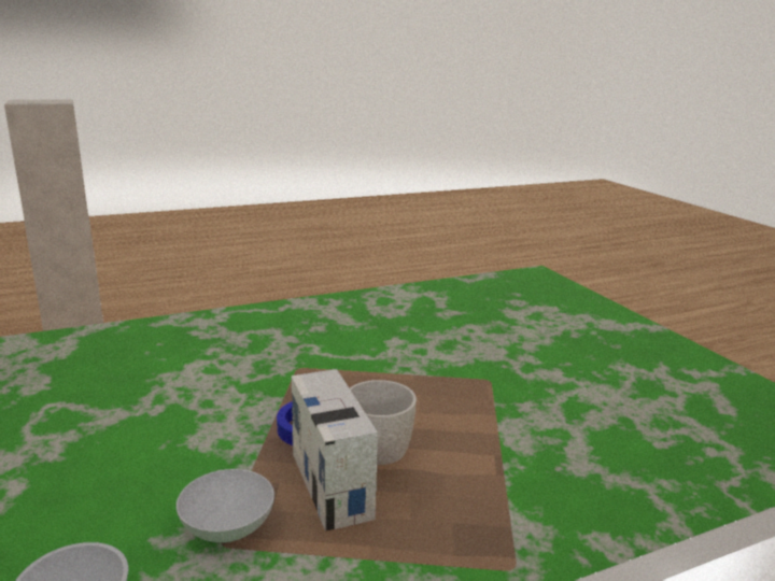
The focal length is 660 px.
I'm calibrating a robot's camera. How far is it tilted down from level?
21 deg
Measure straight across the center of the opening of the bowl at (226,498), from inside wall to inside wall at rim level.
110 mm
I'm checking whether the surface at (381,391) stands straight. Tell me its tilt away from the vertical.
1 deg
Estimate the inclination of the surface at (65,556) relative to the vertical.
20 deg
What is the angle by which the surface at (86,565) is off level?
55 deg
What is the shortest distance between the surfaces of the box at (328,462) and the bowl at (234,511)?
53 mm
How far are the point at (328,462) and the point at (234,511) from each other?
154 mm
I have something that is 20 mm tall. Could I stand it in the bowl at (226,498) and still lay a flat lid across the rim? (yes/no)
yes
